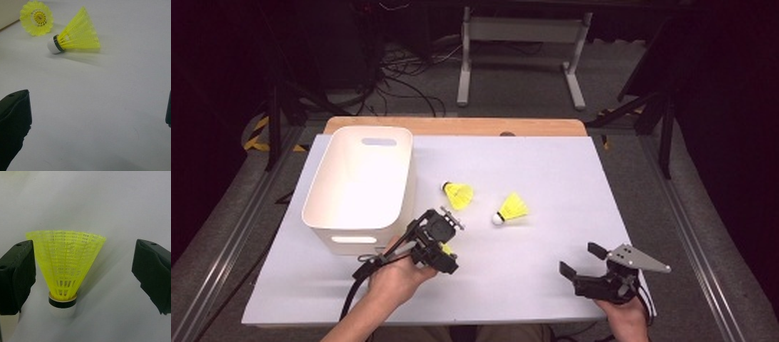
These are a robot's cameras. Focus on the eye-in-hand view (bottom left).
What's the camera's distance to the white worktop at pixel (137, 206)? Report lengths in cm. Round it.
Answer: Approximately 16 centimetres.
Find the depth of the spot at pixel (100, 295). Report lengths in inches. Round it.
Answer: Approximately 6 inches.
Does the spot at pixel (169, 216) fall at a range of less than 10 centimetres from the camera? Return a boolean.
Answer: False
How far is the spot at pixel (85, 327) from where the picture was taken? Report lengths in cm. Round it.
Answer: Approximately 16 centimetres.
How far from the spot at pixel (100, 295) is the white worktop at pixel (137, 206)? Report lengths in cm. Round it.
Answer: Approximately 10 centimetres.
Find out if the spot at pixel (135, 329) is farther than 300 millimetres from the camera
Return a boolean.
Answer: False
